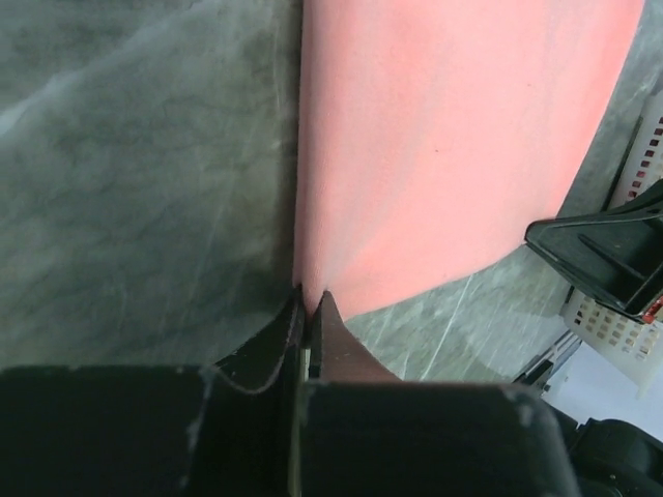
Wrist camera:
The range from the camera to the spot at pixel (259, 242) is 13.4 cm.
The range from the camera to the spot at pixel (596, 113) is 27.7 cm.
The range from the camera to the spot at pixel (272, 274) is 14.3 cm.
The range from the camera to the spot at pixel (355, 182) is 14.0 cm.
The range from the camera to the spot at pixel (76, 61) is 8.3 cm.
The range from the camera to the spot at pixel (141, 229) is 10.5 cm.
